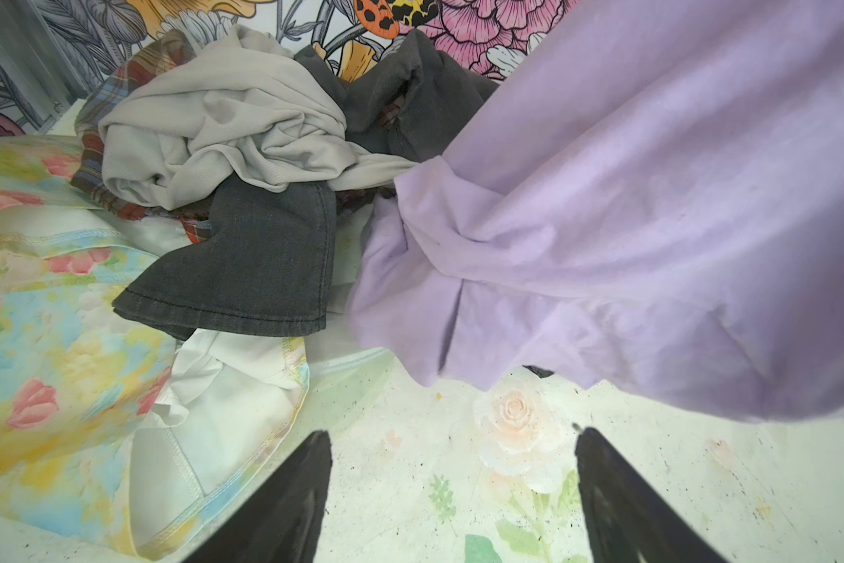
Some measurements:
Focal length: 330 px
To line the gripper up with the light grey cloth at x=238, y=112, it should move 6.8 in to the left and 2.8 in up.
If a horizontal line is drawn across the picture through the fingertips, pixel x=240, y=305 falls above it.
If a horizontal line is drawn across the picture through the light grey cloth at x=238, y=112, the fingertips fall below it.
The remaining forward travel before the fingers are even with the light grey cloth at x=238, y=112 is 8.9 in.
